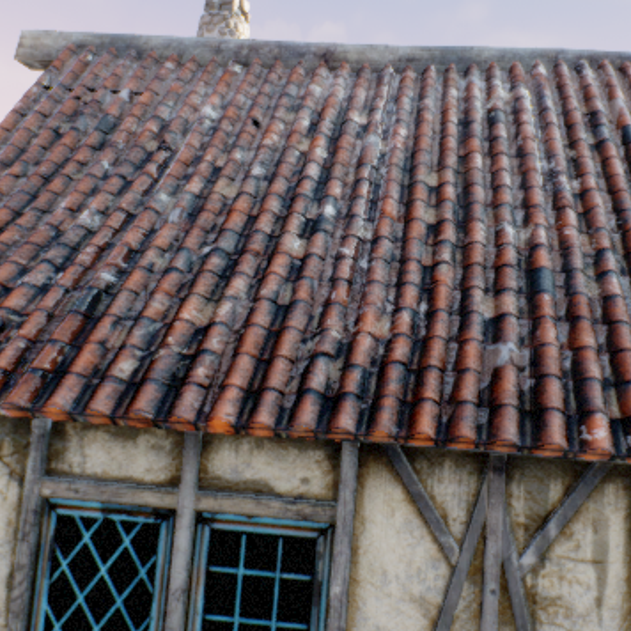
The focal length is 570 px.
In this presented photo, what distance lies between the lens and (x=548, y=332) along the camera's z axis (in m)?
2.95

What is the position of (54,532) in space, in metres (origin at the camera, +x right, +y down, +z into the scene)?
(-1.40, 1.17, 3.46)

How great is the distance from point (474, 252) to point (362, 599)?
2.04 metres

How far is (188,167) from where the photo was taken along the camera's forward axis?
4.38 meters

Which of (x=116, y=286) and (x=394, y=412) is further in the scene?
(x=116, y=286)

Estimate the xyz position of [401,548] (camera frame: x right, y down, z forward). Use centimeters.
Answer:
(47, 123, 310)

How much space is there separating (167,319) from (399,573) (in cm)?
186

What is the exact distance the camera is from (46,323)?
11.1 ft

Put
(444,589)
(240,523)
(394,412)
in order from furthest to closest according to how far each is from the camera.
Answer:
(240,523) → (444,589) → (394,412)

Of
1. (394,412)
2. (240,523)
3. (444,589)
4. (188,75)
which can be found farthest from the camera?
(188,75)

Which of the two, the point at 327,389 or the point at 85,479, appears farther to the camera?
the point at 85,479

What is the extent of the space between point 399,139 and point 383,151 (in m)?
0.17

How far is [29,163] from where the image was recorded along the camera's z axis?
15.0 ft

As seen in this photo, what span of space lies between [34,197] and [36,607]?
2615 millimetres

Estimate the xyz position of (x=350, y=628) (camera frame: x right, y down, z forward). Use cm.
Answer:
(20, 163, 315)

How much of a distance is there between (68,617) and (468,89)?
461 cm

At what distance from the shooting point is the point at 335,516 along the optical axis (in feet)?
10.3

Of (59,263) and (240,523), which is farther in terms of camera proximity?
(59,263)

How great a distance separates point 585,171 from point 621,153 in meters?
0.44

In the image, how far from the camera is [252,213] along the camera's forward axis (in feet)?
12.9

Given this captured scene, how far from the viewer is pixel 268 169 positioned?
4.26 m

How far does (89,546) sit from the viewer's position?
342cm

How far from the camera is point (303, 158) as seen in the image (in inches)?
170
